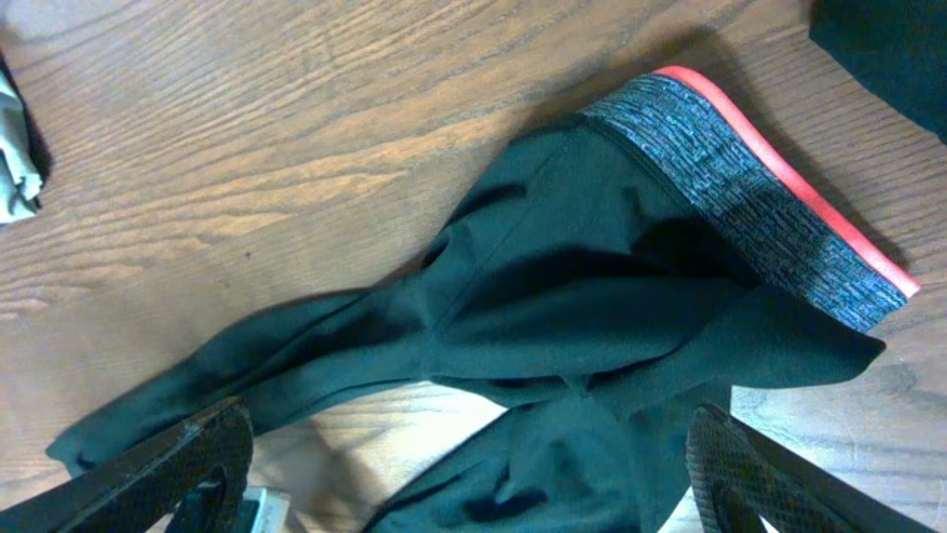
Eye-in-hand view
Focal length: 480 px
Question: State the gripper-frame displacement from the fingertips to the dark fabric at (x=882, y=36). I need it in inches.
Answer: The arm brings its fingertips to the dark fabric at (x=882, y=36) by translating the gripper 7.0 inches to the right, 3.0 inches up and 6.2 inches forward.

